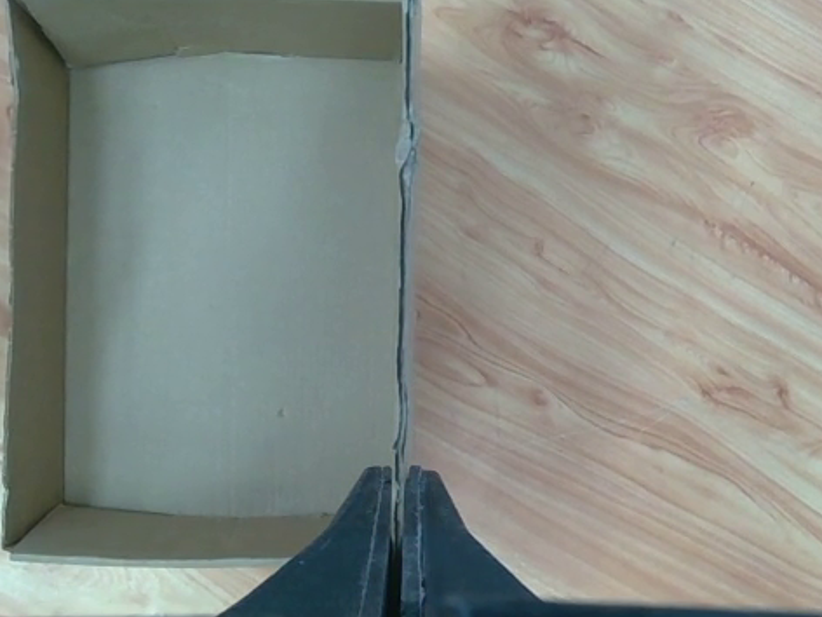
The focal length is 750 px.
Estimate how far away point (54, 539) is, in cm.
36.1
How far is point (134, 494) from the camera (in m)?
0.391
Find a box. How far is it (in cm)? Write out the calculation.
Pixel: (216, 140)
Edges: (11, 272), (406, 275)
Size in pixels = √((406 − 11)² + (275 − 272)²) = 395 px
Actual size ≈ 19.7 cm
Distance = focal length × actual size ÷ size in pixels = 750 × 19.7 ÷ 395 = 37.4 cm
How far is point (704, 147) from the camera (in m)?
0.426
